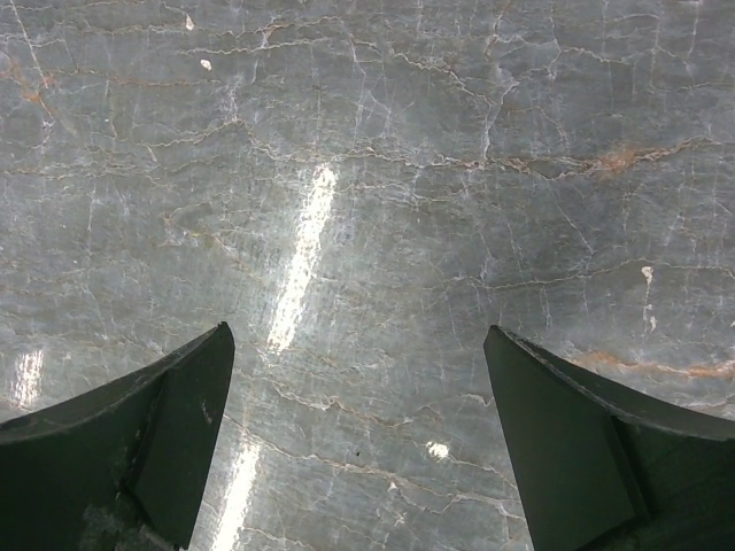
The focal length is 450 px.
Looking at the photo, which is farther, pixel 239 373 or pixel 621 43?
pixel 239 373

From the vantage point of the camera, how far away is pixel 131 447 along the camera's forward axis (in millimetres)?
84

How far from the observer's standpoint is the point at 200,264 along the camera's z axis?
0.941 feet

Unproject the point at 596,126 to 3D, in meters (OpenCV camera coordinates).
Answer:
(0.111, -0.072, 0.214)

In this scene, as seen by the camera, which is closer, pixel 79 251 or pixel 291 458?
pixel 291 458

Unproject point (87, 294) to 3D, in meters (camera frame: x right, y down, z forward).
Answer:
(-0.197, 0.013, 0.317)

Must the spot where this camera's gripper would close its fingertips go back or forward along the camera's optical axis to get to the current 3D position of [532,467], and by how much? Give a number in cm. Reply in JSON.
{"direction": "back", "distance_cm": 3.8}

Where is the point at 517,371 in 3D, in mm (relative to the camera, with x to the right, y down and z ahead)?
(41, 26, 121)

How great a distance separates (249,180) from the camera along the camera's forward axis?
268 mm

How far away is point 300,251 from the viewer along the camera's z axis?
267 millimetres

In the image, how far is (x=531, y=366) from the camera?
0.111 m

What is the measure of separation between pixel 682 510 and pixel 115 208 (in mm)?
327

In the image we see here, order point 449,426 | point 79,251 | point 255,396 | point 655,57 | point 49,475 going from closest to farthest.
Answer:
point 49,475
point 655,57
point 449,426
point 255,396
point 79,251

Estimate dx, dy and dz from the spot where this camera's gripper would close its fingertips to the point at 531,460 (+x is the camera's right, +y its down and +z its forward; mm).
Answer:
(43, 25, -38)

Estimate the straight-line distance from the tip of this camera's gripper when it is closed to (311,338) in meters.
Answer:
0.130

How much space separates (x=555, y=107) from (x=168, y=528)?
22.8 cm

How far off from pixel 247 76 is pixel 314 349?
165mm

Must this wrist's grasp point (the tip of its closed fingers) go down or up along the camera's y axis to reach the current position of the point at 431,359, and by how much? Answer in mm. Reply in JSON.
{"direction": "down", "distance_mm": 27}

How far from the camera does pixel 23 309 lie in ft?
1.103

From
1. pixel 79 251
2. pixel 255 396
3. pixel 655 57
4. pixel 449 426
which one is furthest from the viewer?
pixel 79 251

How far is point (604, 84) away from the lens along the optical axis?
210 mm

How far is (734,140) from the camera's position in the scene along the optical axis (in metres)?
0.200

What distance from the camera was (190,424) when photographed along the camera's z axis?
0.364 ft

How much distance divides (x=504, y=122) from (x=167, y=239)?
21.6 centimetres

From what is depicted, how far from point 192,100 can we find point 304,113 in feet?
0.244

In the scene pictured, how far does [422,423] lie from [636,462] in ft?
0.667
